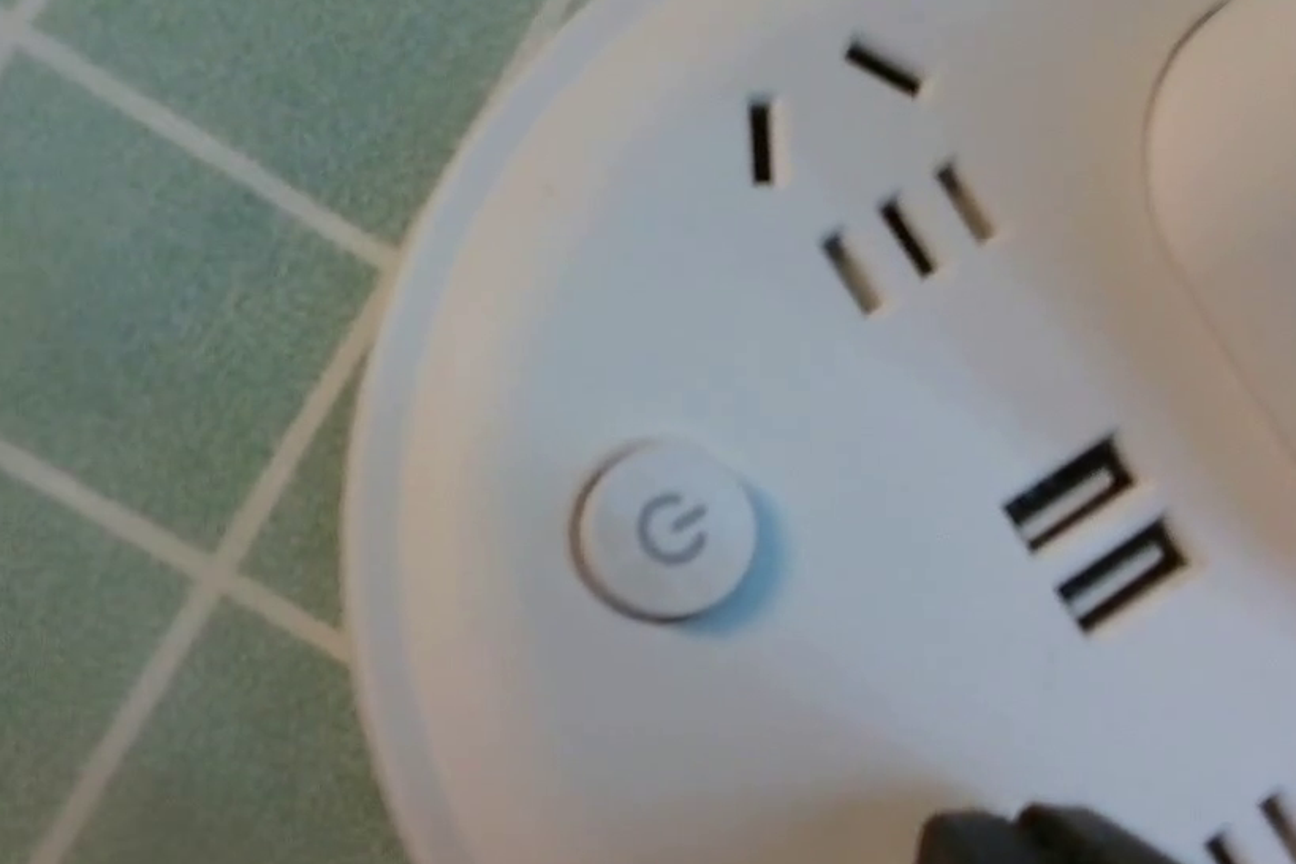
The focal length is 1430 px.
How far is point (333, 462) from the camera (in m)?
0.152
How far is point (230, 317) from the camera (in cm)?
15.2
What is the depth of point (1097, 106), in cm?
13.1
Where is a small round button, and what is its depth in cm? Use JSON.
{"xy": [663, 519], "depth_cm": 12.1}
